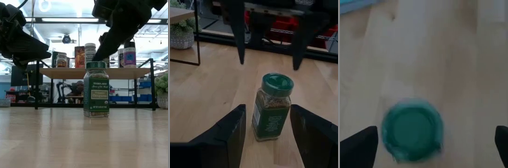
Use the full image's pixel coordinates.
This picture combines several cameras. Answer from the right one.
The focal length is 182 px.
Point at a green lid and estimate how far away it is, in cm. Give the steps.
Position in the image: (411, 130)
Edge pixels: (381, 131), (443, 129)
Size in pixels = sqrt((443 - 381)^2 + (131 - 129)^2) = 62 px
Real size ≈ 4.3 cm
Distance = focal length * real size / size in pixels = 182 * 4.3 / 62 = 12.6 cm
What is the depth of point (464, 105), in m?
0.24
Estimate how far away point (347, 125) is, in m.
0.24
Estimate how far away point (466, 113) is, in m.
0.24
